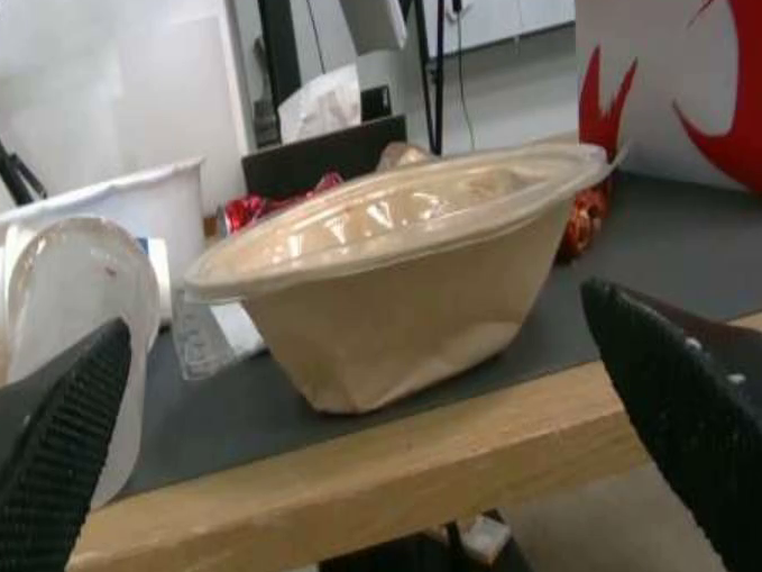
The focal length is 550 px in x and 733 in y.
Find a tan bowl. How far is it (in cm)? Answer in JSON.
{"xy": [402, 278], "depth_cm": 21.5}
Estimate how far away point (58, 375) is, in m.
0.096
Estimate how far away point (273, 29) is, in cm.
94.0
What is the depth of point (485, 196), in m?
0.312
